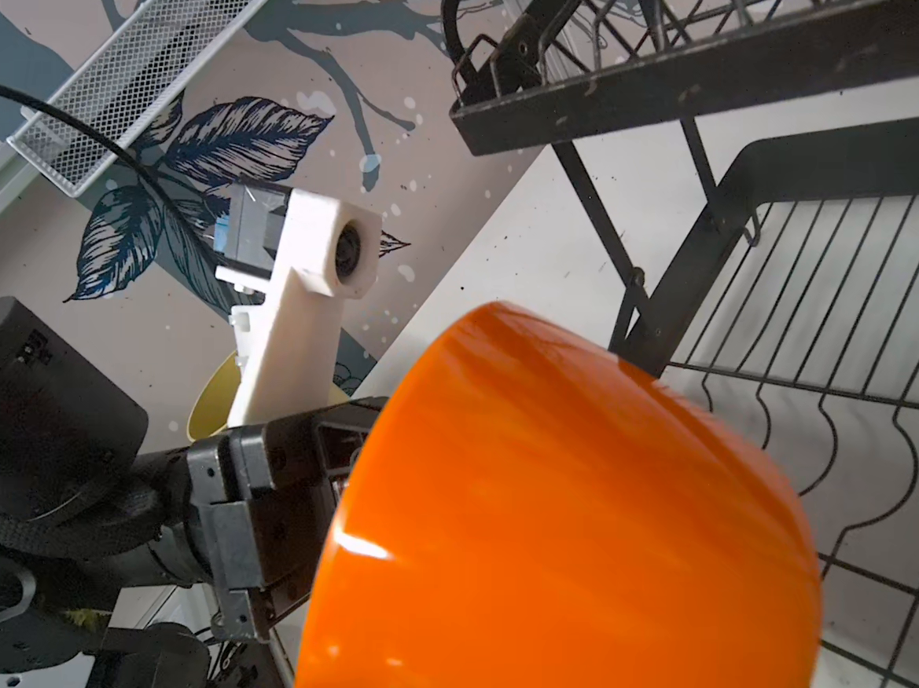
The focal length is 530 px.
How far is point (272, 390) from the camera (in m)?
0.198
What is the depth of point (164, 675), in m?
0.358
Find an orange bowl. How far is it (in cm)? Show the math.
Location: (562, 633)
Edges: (332, 528), (808, 687)
Apparent span = √((808 − 332)² + (687 − 528)²) = 502 px
True span ≈ 7.6 cm
Depth = focal length × true span / apparent span = 530 × 7.6 / 502 = 8.0 cm
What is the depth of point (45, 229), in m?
0.508
